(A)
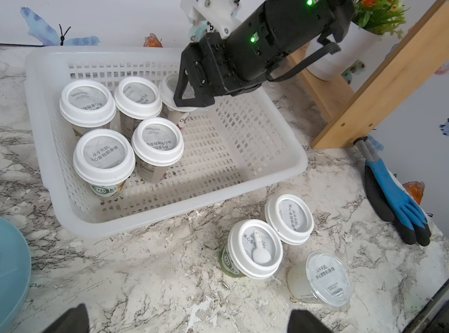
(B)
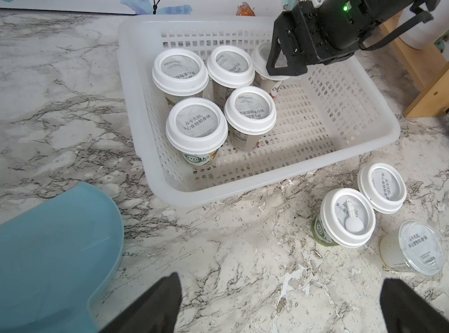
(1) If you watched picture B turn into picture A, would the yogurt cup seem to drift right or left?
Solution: Left.
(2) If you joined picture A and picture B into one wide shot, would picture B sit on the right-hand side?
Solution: No.
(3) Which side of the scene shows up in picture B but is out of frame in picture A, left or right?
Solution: Left.
